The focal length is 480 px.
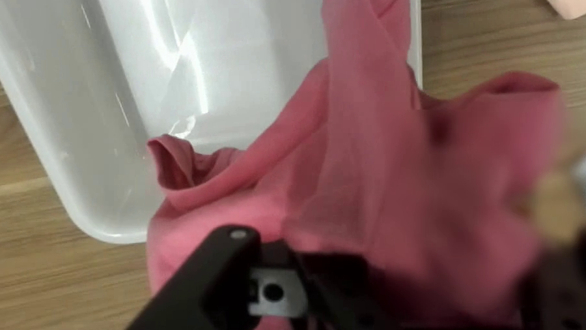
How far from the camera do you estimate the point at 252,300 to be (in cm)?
10.4

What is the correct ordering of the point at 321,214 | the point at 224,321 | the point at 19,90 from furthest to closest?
the point at 19,90 > the point at 321,214 > the point at 224,321

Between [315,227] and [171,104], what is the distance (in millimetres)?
346

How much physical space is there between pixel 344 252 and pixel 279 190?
0.032m

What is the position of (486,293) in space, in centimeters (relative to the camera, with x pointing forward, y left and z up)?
(9.9, -4.0, -2.6)

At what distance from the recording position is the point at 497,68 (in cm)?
41.7

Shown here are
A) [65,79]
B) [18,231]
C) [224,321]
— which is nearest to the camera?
[224,321]

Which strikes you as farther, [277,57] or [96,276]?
[96,276]

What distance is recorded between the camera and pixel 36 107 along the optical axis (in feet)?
1.069

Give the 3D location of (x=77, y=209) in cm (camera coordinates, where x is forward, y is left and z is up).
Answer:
(36.0, 16.2, -3.3)

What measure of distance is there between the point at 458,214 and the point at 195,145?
0.376 meters

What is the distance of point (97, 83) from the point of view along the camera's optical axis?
405 mm

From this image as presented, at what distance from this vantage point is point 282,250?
0.121 metres

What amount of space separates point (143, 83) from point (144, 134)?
51 mm

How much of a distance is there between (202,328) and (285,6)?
0.339 meters

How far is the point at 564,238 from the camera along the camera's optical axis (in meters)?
0.114

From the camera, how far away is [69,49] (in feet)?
1.220

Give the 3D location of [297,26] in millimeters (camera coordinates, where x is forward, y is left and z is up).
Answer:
(399, -4, 117)

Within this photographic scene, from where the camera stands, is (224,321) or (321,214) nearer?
(224,321)

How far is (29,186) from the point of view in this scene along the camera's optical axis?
18.81 inches

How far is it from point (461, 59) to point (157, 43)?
0.864 ft

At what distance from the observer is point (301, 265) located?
0.116 meters
